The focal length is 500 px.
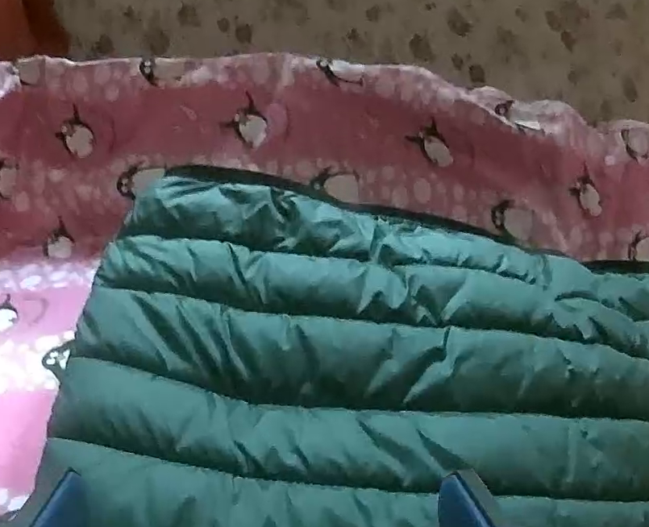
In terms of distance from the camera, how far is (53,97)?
0.447 m

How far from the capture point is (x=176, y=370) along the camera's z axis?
0.636 ft

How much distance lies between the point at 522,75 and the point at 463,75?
76mm

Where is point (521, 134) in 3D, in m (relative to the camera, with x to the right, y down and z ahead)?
(0.201, -0.137, 0.472)

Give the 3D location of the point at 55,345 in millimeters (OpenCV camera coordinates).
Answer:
(-180, 50, 297)

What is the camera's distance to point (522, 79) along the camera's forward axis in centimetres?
51.6

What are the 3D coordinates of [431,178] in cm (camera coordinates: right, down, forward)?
(10.9, -8.8, 49.5)

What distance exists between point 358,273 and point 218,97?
0.326m

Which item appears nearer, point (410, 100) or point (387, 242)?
point (387, 242)

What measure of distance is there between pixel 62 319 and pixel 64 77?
10.77 inches

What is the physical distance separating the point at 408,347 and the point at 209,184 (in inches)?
5.66

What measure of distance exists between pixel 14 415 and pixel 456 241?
269 millimetres

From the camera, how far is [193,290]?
22.6cm

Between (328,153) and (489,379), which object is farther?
(328,153)

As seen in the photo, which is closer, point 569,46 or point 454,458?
point 454,458

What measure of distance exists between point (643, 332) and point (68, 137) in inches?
20.75

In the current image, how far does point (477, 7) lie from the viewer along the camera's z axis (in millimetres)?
504

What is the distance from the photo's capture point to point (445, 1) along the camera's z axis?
503mm

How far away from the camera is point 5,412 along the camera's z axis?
0.771 feet

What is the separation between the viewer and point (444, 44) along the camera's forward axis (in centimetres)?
50.8

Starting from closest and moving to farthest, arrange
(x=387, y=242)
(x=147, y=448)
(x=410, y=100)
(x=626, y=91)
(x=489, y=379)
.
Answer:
(x=147, y=448) → (x=489, y=379) → (x=387, y=242) → (x=410, y=100) → (x=626, y=91)

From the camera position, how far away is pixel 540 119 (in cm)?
48.3

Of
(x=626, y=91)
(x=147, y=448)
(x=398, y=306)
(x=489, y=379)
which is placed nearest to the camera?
(x=147, y=448)
